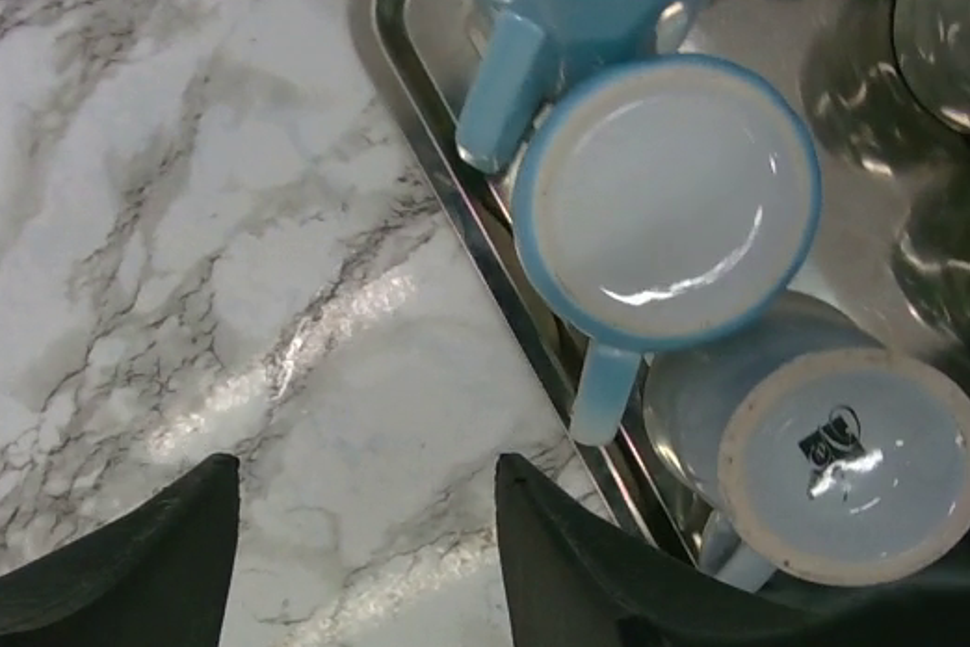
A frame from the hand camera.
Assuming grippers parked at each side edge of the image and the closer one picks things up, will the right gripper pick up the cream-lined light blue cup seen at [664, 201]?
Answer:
yes
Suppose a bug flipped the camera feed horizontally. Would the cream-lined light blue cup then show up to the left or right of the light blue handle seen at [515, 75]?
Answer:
left
